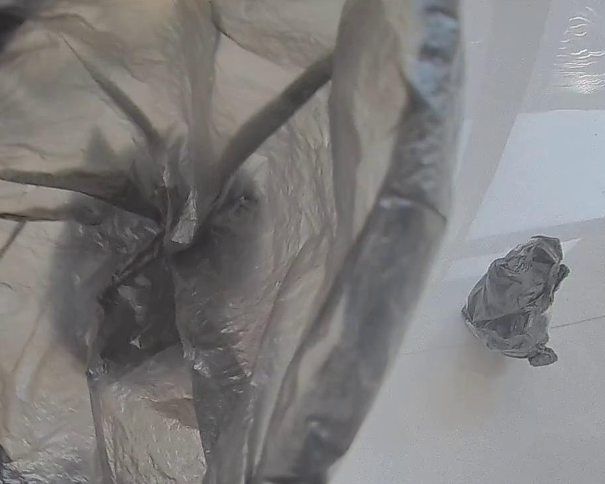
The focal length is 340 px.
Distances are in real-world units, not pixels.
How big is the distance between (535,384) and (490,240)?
18.5 cm

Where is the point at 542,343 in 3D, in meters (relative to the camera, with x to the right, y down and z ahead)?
(0.243, 0.087, 0.307)

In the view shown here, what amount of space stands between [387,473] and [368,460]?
28 millimetres

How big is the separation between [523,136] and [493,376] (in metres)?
0.358

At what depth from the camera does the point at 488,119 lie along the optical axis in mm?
526

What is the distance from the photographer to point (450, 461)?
33.6 centimetres

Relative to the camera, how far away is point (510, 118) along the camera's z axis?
51.9cm

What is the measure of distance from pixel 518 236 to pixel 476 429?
0.820 ft

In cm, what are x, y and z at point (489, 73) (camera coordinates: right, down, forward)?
(32.8, -29.8, 56.7)

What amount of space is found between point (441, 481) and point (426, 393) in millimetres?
104

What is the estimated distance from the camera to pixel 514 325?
29.7 centimetres

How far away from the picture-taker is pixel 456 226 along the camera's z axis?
18.18 inches

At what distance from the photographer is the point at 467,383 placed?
37.3 centimetres

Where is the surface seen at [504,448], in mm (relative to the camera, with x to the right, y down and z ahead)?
(245, 219, 331)

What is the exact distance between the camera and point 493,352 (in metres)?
0.383

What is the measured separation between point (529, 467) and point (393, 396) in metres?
0.186

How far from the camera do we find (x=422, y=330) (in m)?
0.411

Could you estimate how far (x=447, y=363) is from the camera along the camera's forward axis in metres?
0.387
